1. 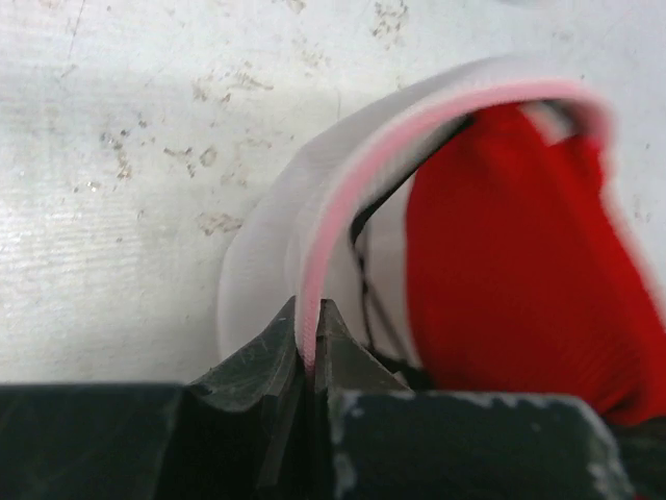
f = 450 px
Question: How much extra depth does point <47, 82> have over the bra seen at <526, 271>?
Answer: 0.069 metres

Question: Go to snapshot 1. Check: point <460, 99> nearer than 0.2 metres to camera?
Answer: yes

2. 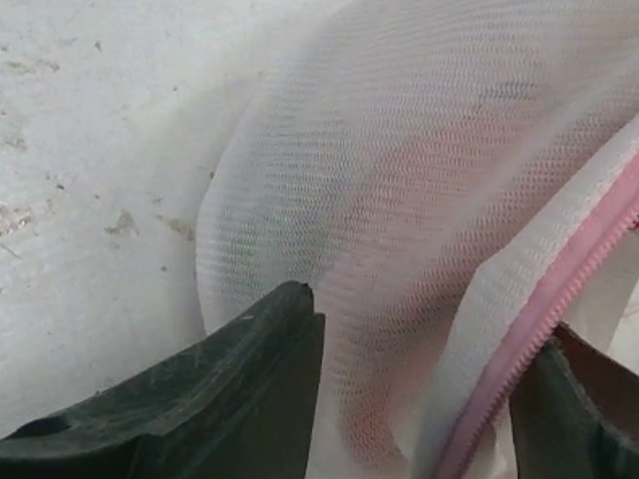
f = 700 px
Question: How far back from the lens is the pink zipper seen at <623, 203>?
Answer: 0.098 metres

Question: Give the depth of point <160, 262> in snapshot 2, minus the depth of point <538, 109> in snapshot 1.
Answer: 0.105 metres

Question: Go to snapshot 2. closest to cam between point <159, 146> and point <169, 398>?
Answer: point <169, 398>

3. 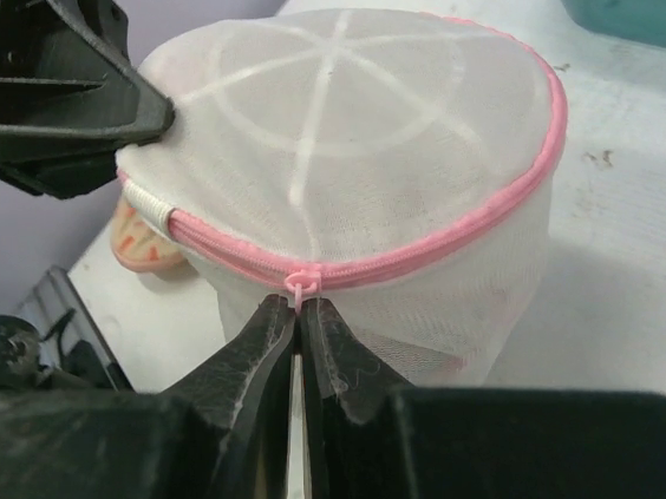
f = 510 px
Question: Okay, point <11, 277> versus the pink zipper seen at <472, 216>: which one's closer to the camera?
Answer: the pink zipper seen at <472, 216>

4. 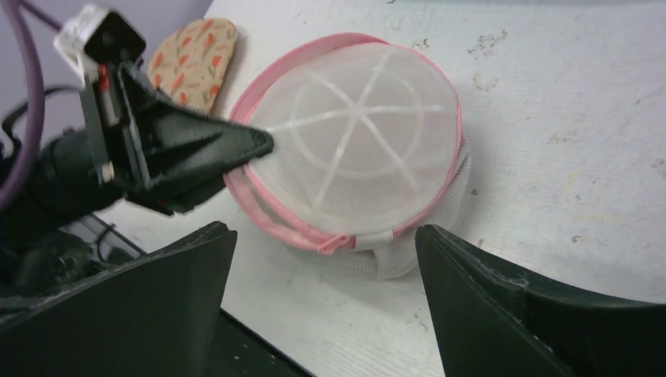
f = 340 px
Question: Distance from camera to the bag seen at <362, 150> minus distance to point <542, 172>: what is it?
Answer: -0.048 metres

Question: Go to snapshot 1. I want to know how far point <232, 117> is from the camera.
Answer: 0.225 metres

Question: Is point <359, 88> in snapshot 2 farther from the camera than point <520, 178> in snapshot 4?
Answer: no

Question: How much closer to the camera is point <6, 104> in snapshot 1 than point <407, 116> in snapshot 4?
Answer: 0.042 metres

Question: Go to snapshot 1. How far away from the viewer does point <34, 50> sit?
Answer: 0.185 metres

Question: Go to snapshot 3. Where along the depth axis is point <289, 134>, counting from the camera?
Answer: 0.166 metres

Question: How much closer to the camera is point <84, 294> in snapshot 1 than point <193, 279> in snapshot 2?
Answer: 0.040 metres

